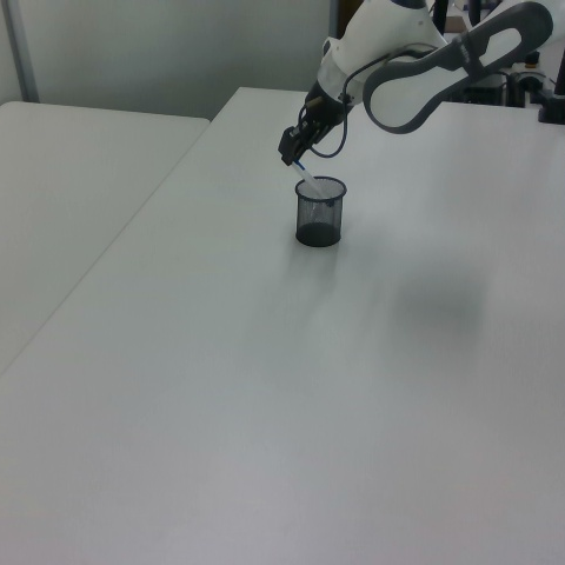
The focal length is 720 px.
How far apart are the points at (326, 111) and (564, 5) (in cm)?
37.9
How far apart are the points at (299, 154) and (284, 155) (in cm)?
3.4
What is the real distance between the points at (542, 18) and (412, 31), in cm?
19.6
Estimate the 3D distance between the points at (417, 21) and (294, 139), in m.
0.27
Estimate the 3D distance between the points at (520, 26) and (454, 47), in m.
0.08
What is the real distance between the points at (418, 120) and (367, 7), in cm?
18.5
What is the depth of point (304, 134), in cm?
121.7
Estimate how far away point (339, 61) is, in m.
1.10
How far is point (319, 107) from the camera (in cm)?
116.4
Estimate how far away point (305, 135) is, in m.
1.22
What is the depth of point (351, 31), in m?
1.07
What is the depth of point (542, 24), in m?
0.88
